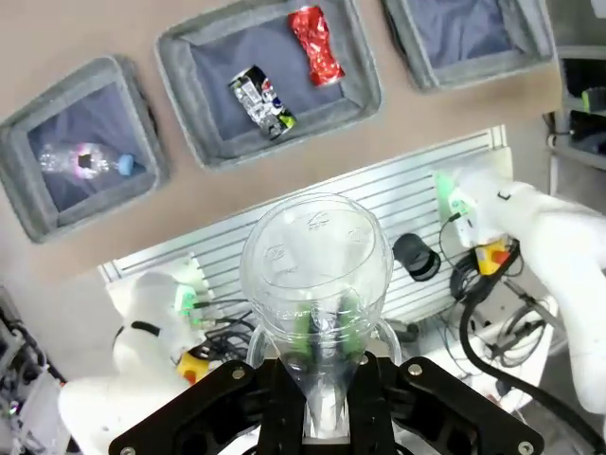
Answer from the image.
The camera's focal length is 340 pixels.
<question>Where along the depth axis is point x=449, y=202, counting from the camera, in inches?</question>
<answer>The camera is 30.6 inches from point x=449, y=202.</answer>
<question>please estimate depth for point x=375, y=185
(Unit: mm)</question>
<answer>Point x=375, y=185 sits about 752 millimetres away.</answer>
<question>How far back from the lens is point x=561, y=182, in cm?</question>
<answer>The depth is 172.0 centimetres.</answer>
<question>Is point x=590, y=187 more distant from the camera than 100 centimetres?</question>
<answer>yes</answer>
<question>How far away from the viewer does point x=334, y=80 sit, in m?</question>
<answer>It's roughly 0.466 metres from the lens.</answer>
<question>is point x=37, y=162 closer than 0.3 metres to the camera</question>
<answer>no</answer>
